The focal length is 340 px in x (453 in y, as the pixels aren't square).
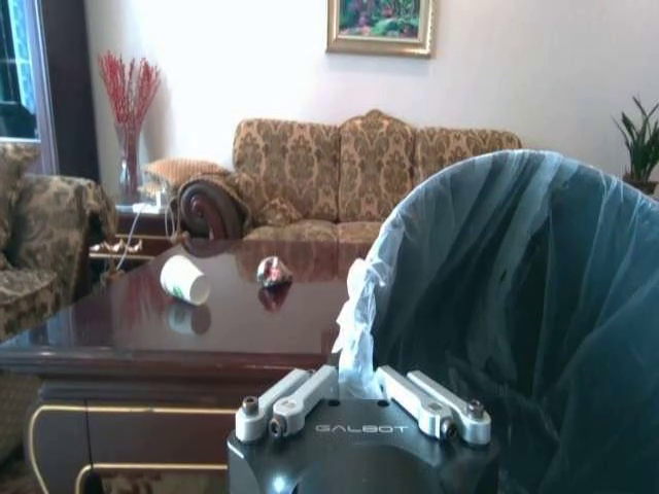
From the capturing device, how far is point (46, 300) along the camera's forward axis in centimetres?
109.3

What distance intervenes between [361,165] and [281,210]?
675 mm

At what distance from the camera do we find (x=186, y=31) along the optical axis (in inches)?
98.17

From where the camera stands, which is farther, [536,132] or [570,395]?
[536,132]

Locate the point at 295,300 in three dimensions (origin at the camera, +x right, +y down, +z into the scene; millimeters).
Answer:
(-90, 91, 799)

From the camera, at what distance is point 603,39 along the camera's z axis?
8.292 ft

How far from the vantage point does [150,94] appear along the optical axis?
98.17 inches

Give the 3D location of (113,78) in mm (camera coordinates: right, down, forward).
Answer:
(-1517, -887, 2314)

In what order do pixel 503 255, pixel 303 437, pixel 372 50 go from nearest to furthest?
1. pixel 303 437
2. pixel 503 255
3. pixel 372 50

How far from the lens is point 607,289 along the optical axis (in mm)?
218

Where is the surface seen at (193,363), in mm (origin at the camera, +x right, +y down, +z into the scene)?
(-242, 149, 578)

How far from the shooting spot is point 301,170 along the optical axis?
230.8 centimetres

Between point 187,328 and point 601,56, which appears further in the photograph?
point 601,56

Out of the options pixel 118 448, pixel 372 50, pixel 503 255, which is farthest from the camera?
pixel 372 50

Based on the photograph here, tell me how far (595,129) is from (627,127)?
25.0 centimetres

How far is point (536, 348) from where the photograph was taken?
0.794ft

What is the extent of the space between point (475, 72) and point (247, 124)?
1.736 m

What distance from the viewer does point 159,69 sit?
252.7 cm

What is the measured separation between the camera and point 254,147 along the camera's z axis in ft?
7.577

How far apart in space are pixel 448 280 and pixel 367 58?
255.8 centimetres

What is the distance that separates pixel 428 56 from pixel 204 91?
171.4 centimetres

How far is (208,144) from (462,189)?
2.669m
